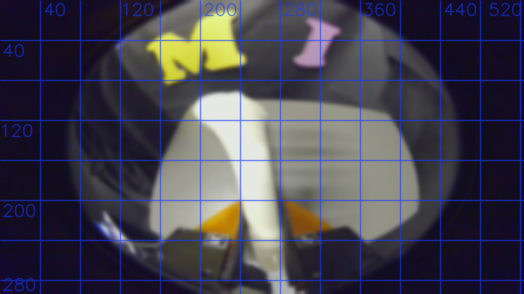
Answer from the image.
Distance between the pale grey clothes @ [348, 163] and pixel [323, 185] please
~6.5 cm.
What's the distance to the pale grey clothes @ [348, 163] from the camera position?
~19.3 cm.
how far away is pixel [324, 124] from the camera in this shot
~24.3 cm.
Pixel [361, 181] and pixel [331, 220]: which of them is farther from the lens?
Pixel [361, 181].
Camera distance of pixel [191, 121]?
~26.2 cm.
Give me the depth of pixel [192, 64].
~32.1 cm.
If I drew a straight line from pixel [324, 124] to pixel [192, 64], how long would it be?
~48.9 cm.
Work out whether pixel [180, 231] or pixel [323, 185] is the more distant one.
Pixel [323, 185].
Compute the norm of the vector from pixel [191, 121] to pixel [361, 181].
~35.9 cm.
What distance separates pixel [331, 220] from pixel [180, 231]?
~17.8 cm.
